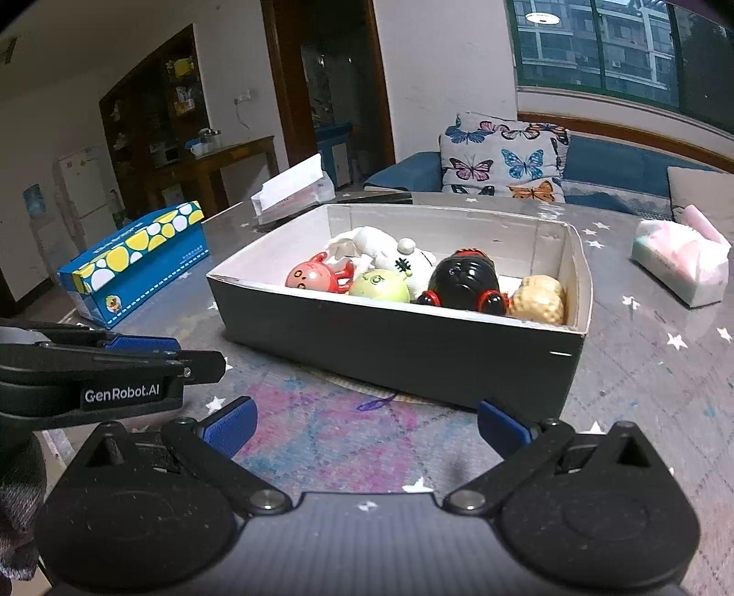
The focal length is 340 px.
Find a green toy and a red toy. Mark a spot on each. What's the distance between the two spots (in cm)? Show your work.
Green toy: at (380, 286), depth ≈ 25.4 cm
Red toy: at (304, 279), depth ≈ 28.7 cm
Gap in the image plane ≈ 6.3 cm
Depth gap = 28.7 - 25.4 = 3.3 cm
Straight-line distance = √(gap in the image plane² + depth gap²) = √(6.3² + 3.3²) = 7.1 cm
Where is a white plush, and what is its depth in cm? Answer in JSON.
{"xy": [376, 245], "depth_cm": 31.6}
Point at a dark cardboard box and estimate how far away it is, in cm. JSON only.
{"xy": [413, 348], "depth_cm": 20.0}
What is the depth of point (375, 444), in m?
0.20
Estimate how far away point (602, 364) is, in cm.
21.9
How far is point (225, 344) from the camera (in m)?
0.31
